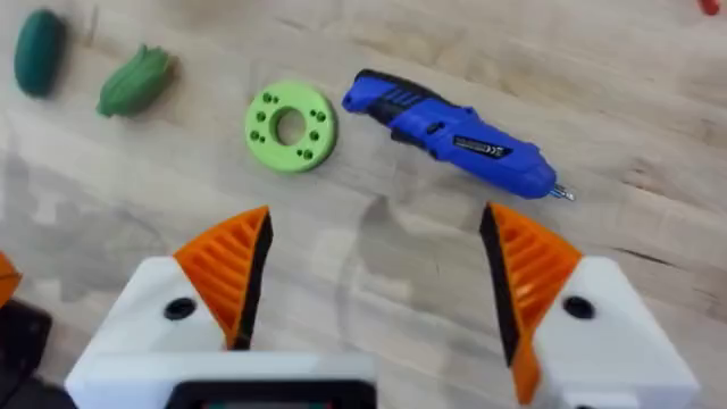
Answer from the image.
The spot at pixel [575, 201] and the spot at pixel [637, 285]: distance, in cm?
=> approx. 9.6 cm
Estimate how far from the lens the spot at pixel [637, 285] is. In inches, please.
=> approx. 15.2 in
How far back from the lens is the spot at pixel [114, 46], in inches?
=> approx. 17.7 in
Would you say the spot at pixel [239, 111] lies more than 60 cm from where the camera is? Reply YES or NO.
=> NO
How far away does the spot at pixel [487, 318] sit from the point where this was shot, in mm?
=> approx. 405 mm
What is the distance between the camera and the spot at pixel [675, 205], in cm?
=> approx. 38.2 cm
